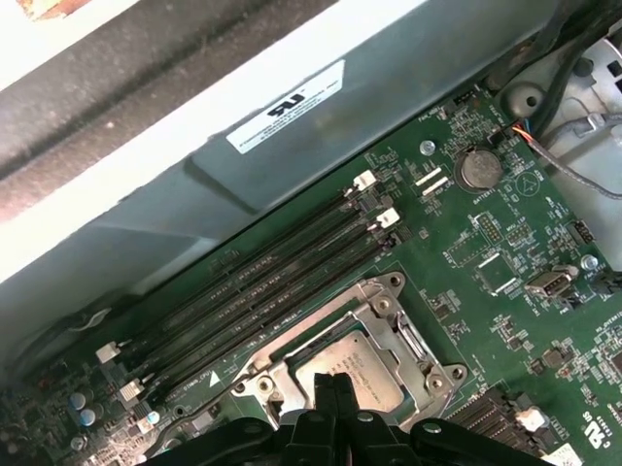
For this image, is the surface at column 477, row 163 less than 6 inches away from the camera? Nope.
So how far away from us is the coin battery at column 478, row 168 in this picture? The distance between the camera and the coin battery at column 478, row 168 comes out to 7.4 inches.
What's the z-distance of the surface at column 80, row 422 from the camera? The surface at column 80, row 422 is at a depth of 7.4 inches.
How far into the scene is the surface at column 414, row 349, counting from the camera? The depth of the surface at column 414, row 349 is 7.2 inches.
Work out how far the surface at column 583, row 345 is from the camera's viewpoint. Seen from the camera, the surface at column 583, row 345 lies at a depth of 7.5 inches.
